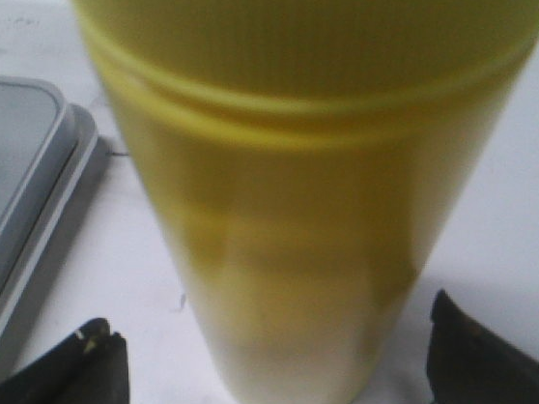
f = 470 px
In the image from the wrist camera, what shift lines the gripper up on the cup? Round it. In the wrist camera view, aligning the jaws with the cup takes a move of 0 cm to the right and 6 cm up.
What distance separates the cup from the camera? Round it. The cup lies at roughly 6 cm from the camera.
